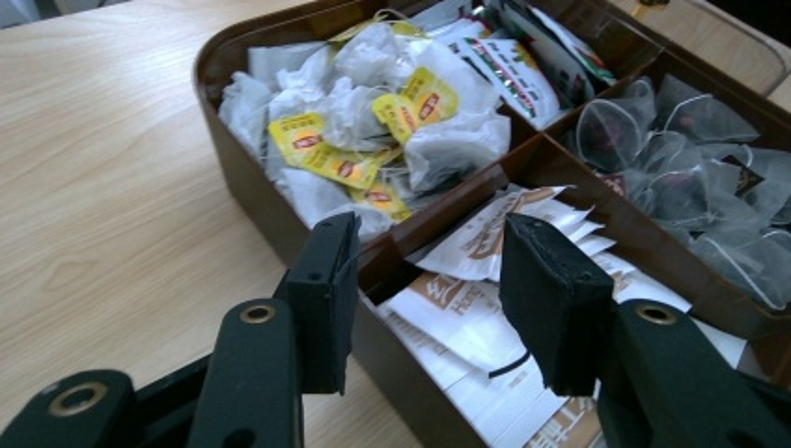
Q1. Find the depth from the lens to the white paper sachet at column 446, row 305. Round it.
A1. Its depth is about 17 centimeters.

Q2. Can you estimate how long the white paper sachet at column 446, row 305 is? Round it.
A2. 5 centimeters, roughly.

